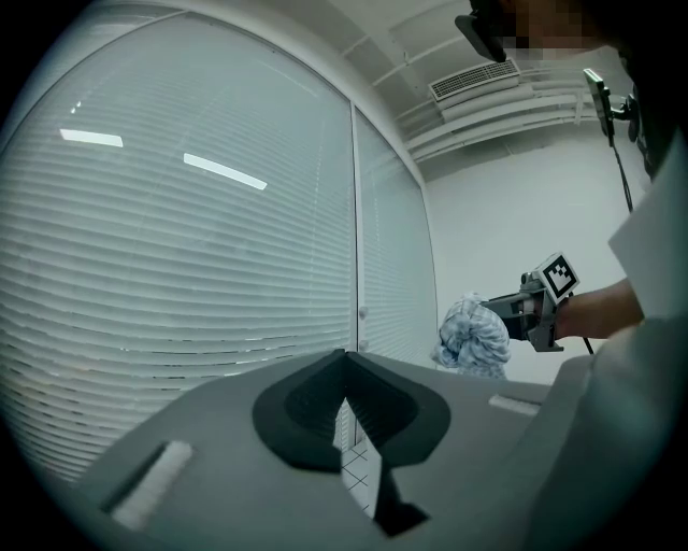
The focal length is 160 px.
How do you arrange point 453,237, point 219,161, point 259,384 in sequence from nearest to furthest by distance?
point 259,384 → point 219,161 → point 453,237

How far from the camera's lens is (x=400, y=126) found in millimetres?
1451

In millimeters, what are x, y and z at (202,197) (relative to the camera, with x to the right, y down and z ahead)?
(-280, -149, 240)

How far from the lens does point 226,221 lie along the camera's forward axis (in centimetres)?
27.6

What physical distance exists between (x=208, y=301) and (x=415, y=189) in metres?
1.623

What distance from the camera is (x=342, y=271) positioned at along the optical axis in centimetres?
50.3

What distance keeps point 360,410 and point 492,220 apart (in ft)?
6.235

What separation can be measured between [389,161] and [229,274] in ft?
3.831

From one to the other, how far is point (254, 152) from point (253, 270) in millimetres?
304

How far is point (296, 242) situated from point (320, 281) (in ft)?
0.402

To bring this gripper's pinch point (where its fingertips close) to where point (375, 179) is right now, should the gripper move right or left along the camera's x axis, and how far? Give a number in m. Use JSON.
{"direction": "right", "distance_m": 0.149}

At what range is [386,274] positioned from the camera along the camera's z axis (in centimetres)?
69.4

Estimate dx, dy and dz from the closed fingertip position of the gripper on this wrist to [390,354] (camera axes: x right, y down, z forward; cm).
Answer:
(18.8, 29.8, 53.1)

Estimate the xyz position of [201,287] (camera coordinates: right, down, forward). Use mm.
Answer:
(-256, 27, 233)

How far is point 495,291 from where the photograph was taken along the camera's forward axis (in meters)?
1.112

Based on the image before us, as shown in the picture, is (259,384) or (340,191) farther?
(340,191)

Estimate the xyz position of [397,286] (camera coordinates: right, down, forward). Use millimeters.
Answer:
(249, 66, 753)

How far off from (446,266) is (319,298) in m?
1.454

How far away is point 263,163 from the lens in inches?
13.45

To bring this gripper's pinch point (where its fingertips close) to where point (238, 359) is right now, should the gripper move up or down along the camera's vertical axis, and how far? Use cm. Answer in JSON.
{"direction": "down", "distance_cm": 11.6}

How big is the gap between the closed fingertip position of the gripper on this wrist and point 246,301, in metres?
0.275

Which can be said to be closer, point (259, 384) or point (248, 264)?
point (259, 384)

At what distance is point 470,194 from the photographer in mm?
1376

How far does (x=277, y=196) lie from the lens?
368 mm

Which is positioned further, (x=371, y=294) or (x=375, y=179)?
(x=375, y=179)

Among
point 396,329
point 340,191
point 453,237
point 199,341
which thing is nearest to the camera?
point 199,341

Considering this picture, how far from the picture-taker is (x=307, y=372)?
3.02 inches
